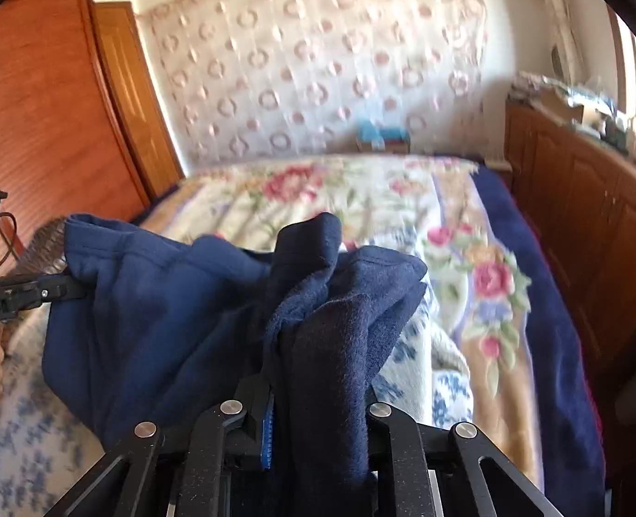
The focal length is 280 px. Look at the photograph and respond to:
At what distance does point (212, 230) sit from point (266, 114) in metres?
1.24

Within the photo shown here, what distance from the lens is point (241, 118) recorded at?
5.836ft

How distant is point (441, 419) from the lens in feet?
0.99

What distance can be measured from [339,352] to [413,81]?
183.7cm

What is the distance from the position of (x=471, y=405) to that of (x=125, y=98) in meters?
2.31

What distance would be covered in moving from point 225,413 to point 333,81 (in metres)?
1.88

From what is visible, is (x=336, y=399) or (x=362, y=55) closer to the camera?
(x=336, y=399)

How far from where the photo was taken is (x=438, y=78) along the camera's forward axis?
1354 mm

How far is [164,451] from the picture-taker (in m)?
0.06

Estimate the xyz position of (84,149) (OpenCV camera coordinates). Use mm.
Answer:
(-938, -474, 805)

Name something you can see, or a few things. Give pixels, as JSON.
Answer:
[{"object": "wooden wardrobe", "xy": [34, 136]}, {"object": "garment", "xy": [164, 316]}]

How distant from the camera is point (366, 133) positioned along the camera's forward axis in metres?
1.61

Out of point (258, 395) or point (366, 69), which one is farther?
point (366, 69)

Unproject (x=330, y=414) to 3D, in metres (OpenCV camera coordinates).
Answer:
(0.004, 0.044, 0.072)

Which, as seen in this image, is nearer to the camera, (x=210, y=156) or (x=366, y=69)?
(x=366, y=69)

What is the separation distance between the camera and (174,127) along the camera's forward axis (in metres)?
1.86

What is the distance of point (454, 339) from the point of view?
1.468ft

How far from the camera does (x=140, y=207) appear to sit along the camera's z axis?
1169mm
